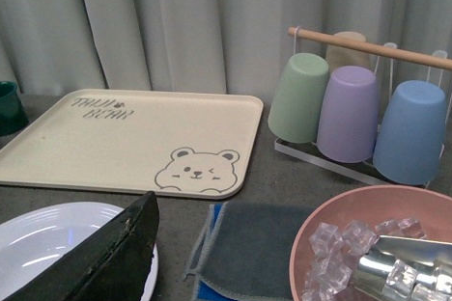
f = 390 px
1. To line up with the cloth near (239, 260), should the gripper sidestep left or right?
Left.
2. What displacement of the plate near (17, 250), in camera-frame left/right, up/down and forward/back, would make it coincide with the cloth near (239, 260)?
Right: 23.9 cm, down: 1.0 cm, back: 0.2 cm.
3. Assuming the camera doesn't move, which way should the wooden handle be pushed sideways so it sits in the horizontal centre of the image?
Left.
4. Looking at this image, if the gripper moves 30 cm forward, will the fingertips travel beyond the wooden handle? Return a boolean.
False
